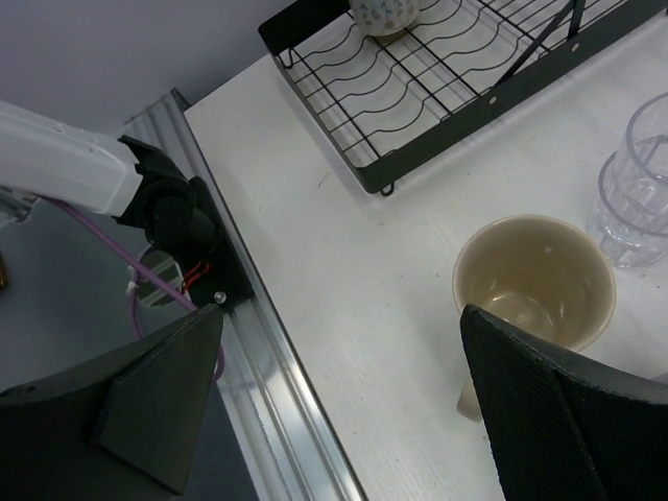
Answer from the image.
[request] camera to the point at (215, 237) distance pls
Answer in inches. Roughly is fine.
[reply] 19 in
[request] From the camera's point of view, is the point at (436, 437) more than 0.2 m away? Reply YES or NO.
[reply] YES
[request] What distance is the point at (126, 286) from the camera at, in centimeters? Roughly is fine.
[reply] 52 cm
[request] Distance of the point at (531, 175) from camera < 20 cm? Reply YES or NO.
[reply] NO
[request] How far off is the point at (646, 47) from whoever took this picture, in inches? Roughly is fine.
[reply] 17 in
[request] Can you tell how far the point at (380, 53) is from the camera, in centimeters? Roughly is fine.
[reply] 52 cm
